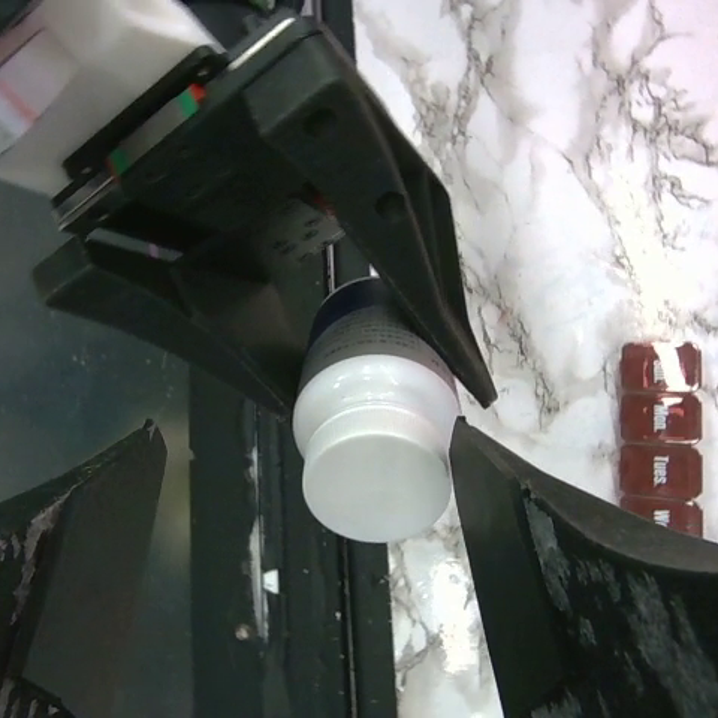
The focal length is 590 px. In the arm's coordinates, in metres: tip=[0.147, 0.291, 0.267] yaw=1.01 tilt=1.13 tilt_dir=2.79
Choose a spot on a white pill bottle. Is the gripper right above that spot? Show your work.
White pill bottle: at (377, 404)
Spot straight below the gripper: (312, 440)
Error right in the image: about 0.017 m
Error up in the image: about 0.009 m
Image right, in the arm's axes = (cos(yaw), sin(yaw)) = (cos(1.01), sin(1.01)) = (0.532, 0.847)
Image up, in the arm's axes = (-sin(yaw), cos(yaw)) = (-0.847, 0.532)
Move = error right * image right + error up * image up = 0.017 * (0.532, 0.847) + 0.009 * (-0.847, 0.532) = (0.001, 0.019) m
New position = tip + move = (0.147, 0.291) + (0.001, 0.019) = (0.148, 0.310) m
Length of the move = sqrt(0.001^2 + 0.019^2) = 0.019 m
Lined up (within 0.02 m)? 0.019 < 0.02, so yes
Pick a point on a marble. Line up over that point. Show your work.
Marble: at (614, 142)
Spot straight below the gripper: (312, 440)
Error right in the image: about 0.100 m
Error up in the image: about 0.206 m
Image right, in the arm's axes = (cos(yaw), sin(yaw)) = (cos(1.01), sin(1.01)) = (0.532, 0.847)
Image up, in the arm's axes = (-sin(yaw), cos(yaw)) = (-0.847, 0.532)
Move = error right * image right + error up * image up = 0.100 * (0.532, 0.847) + 0.206 * (-0.847, 0.532) = (-0.121, 0.194) m
New position = tip + move = (0.147, 0.291) + (-0.121, 0.194) = (0.026, 0.485) m
Length of the move = sqrt((-0.121)^2 + 0.194^2) = 0.229 m
Lined up before the move (within 0.02 m)? 0.229 >= 0.02, so no
